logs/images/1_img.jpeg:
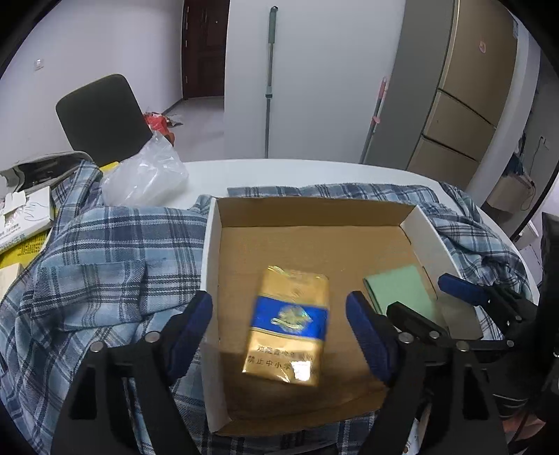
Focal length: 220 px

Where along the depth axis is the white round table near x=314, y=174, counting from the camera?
12.7in
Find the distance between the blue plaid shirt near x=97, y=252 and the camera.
5.0in
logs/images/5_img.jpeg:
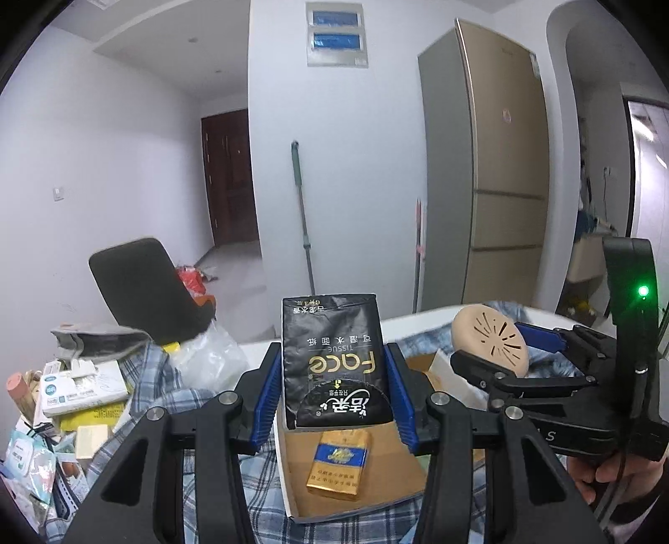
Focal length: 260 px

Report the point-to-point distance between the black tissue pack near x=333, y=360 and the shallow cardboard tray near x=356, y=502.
8.3in
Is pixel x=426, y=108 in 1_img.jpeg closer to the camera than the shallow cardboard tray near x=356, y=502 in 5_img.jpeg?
No
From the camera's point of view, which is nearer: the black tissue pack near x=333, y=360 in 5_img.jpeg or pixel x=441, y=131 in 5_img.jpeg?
The black tissue pack near x=333, y=360 in 5_img.jpeg
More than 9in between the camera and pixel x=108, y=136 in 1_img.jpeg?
Yes
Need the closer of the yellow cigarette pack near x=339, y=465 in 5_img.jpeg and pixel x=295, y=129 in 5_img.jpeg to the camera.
The yellow cigarette pack near x=339, y=465 in 5_img.jpeg
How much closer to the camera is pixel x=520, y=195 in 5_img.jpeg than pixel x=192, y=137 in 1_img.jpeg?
44.3in
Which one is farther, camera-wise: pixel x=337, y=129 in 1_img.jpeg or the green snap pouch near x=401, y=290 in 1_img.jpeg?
Pixel x=337, y=129 in 1_img.jpeg
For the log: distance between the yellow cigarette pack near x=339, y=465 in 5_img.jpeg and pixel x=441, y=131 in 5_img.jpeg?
52.8in
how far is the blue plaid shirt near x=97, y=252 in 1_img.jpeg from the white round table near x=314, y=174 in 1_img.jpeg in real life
11.9in
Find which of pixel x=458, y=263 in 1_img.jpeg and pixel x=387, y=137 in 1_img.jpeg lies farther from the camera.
Pixel x=387, y=137 in 1_img.jpeg
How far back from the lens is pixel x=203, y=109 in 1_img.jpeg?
105.6in
